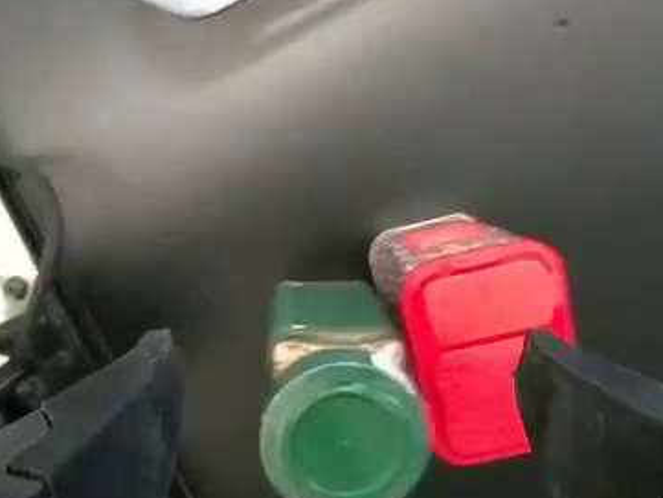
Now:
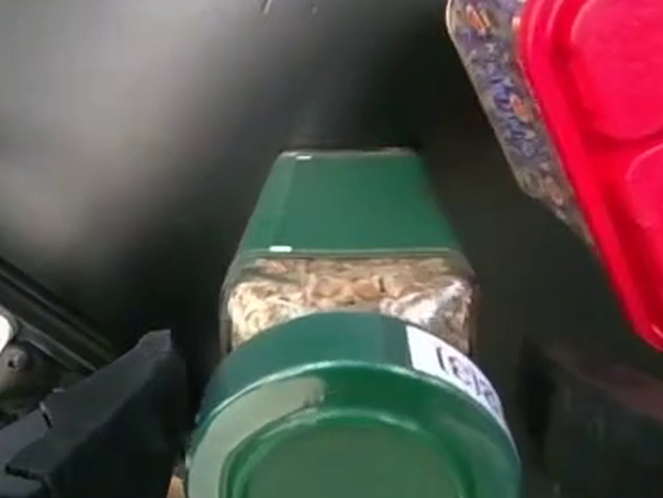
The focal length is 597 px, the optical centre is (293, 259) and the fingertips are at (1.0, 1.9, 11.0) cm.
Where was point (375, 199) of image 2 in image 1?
[345, 304]
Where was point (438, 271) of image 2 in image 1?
[382, 336]
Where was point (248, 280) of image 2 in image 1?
[286, 340]
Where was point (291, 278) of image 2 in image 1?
[308, 338]
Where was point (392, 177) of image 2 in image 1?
[353, 294]
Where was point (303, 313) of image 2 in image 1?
[319, 348]
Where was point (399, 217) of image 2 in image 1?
[359, 313]
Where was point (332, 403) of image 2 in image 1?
[342, 383]
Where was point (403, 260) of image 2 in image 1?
[363, 331]
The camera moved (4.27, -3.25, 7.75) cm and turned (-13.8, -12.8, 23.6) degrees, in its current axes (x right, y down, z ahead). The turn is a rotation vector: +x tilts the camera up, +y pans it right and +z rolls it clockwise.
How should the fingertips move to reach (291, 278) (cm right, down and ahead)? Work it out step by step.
Match in image 1: (308, 338)
Lens distortion: small
Corrected for the turn = (308, 338) rotated by (13.8, 12.8, -23.6) degrees = (443, 156)
Disparity in x = 443 − 291 = 152 px
Pixels from centre = 443 − 293 = 150 px
Depth = (focal length × move right − pixels from centre × move ahead) / disparity = (597 × 4.27 − 150 × 7.75) / 152 = (2549.19 − 1162.5) / 152 = 1386.69 / 152 = 9.1 cm
Right of the camera = (x − centre x) × depth / focal length = (291 − 293) × 9.1 / 597 = 0.0 cm
Down from the camera = (y − centre y) × depth / focal length = (278 − 259) × 9.1 / 597 = 0.3 cm
Offset = (right, down, depth) − fingertips = (0.0, 0.3, 9.1) − (1.0, 1.9, 11.0) = (-1.0, -1.6, -1.9) cm
Would closing now pinch that exact spot? no
